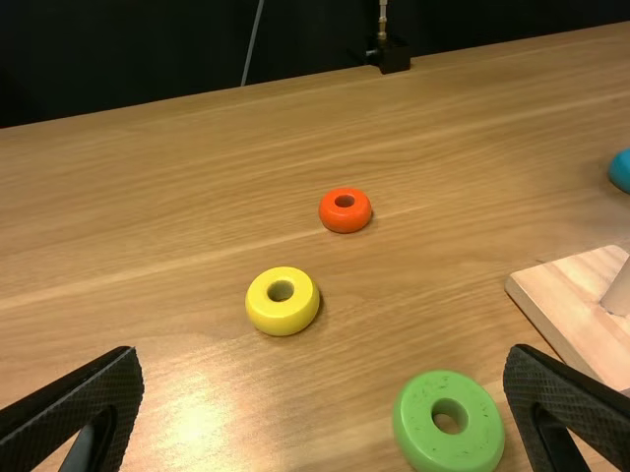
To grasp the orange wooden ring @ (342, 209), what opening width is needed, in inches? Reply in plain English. To grasp the orange wooden ring @ (342, 209), the gripper must open about 1.7 in.
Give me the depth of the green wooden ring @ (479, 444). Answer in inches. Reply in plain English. From the lens, the green wooden ring @ (479, 444) is about 6.8 in away.
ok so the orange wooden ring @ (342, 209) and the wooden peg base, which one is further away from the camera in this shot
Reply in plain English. Between the orange wooden ring @ (342, 209) and the wooden peg base, the object deeper in the scene is the orange wooden ring.
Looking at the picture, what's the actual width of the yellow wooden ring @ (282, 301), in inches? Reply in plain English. A grasp on the yellow wooden ring @ (282, 301) requires a jaw opening of about 1.8 in.
